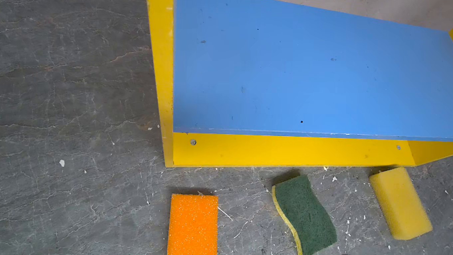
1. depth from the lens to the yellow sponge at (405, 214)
39 centimetres
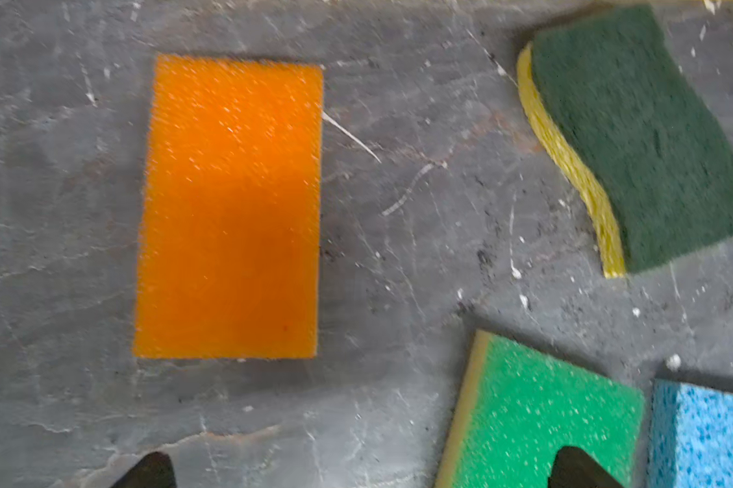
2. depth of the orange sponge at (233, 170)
18 centimetres
